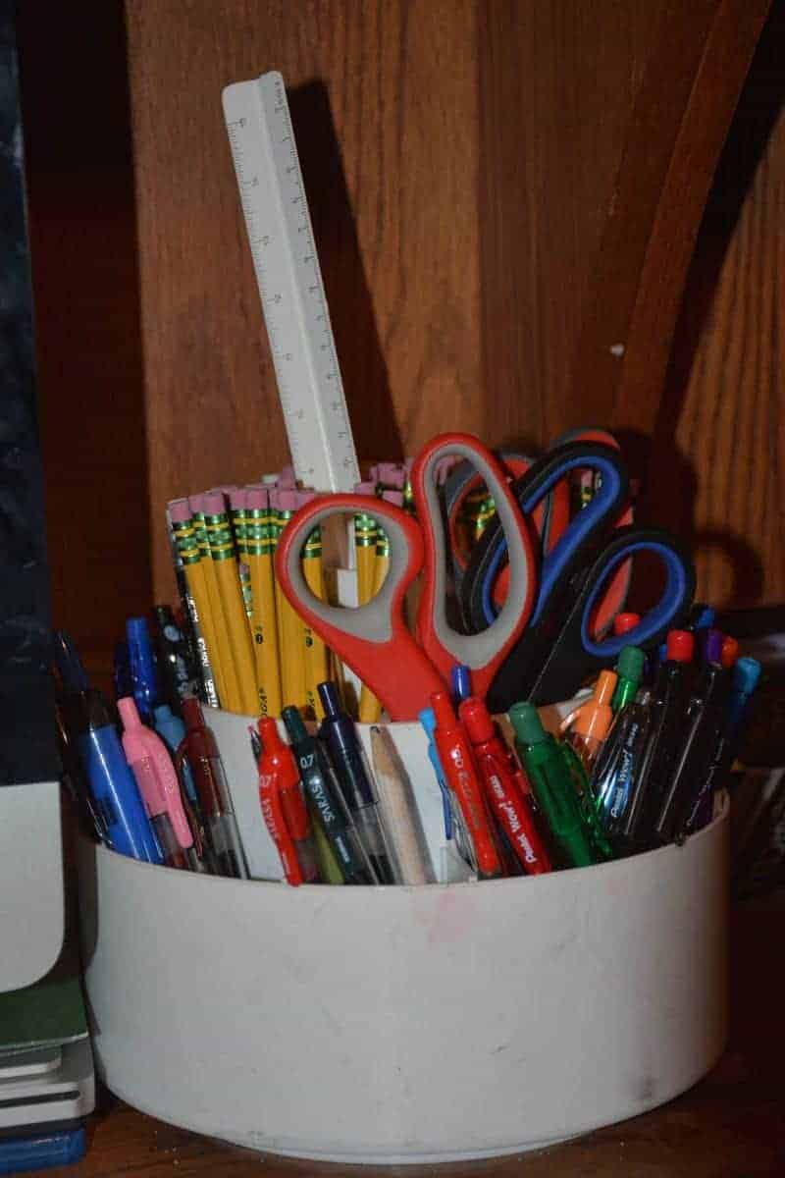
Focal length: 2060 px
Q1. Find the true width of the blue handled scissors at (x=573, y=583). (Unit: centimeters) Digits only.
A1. 8.9

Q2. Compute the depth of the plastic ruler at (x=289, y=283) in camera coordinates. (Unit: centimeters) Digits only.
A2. 69.1

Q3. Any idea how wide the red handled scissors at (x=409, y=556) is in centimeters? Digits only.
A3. 8.0

